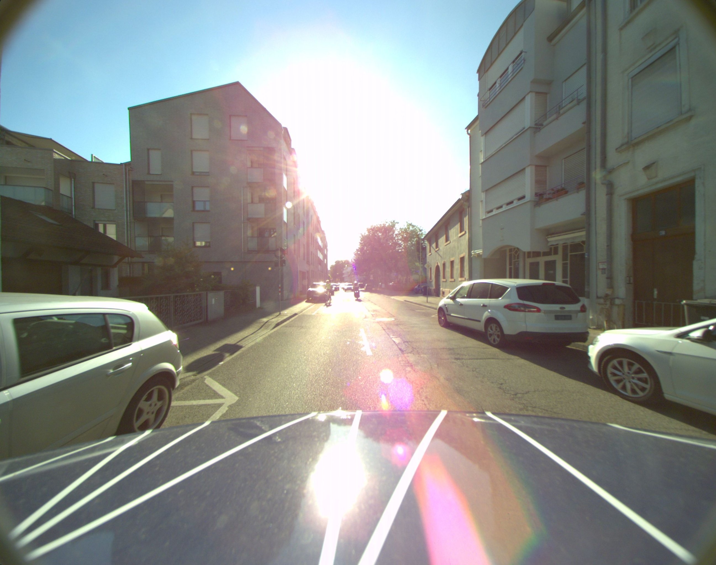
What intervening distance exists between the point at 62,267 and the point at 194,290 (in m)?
5.30

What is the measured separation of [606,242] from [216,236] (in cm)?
2270

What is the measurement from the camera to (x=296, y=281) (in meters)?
26.1

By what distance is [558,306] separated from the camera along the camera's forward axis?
514cm

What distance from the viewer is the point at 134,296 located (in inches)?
510

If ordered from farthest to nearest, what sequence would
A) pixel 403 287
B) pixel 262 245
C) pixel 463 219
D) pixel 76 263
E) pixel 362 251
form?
pixel 362 251 > pixel 403 287 > pixel 262 245 > pixel 463 219 > pixel 76 263

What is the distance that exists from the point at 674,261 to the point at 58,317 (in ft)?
34.4

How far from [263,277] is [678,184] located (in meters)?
21.2

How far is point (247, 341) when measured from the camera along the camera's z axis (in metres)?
7.48

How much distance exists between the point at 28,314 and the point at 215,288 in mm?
9579

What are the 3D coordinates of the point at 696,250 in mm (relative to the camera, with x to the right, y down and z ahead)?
(6998, -730, 5219)

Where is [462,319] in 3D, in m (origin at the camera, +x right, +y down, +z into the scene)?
(2.91, 0.96, 7.11)

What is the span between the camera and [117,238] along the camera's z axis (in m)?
19.5

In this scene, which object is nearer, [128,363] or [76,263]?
[128,363]

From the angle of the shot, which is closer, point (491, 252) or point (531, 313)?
point (531, 313)

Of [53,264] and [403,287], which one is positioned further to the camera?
[403,287]

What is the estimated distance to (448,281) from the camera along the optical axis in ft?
65.9

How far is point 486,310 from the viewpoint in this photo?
6.18m

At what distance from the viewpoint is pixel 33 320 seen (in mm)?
2015

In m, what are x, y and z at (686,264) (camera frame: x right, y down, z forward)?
(7.21, -0.46, 5.54)

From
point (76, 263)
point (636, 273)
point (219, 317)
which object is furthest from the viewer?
point (76, 263)

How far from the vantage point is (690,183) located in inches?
214

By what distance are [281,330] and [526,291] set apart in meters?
7.65
